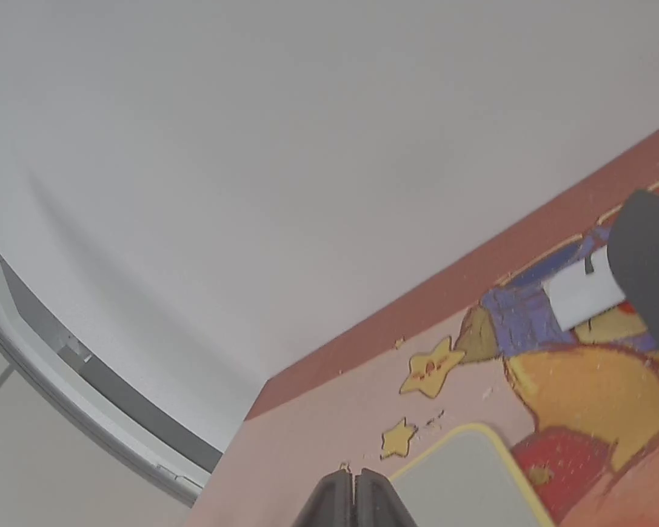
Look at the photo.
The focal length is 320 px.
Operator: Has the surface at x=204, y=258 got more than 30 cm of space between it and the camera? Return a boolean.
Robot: true
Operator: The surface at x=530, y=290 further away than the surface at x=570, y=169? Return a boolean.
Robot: false
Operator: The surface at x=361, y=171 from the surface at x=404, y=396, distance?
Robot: approximately 24.7 cm
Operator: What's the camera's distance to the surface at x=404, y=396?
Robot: approximately 24.5 cm
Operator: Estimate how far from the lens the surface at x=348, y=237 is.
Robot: approximately 40.9 cm
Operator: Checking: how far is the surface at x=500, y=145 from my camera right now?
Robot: approximately 28.4 cm
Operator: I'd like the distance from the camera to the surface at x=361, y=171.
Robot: approximately 35.8 cm
